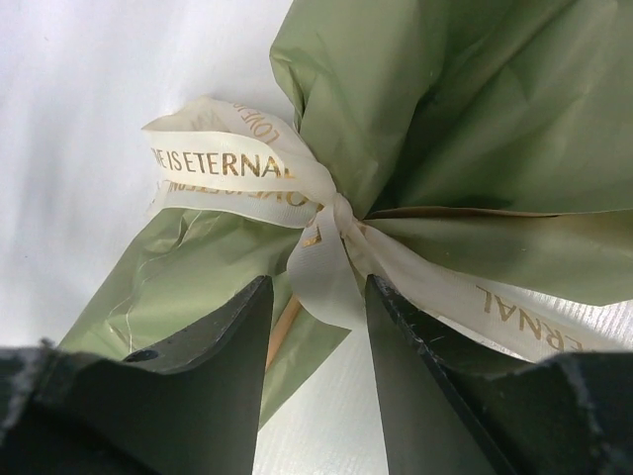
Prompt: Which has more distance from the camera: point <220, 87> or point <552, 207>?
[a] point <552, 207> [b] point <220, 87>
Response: b

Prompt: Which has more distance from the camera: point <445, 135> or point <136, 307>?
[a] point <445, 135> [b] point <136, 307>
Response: b

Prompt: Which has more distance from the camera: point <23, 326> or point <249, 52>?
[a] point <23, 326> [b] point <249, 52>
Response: a

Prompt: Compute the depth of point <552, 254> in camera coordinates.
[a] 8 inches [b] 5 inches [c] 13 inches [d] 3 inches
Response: b

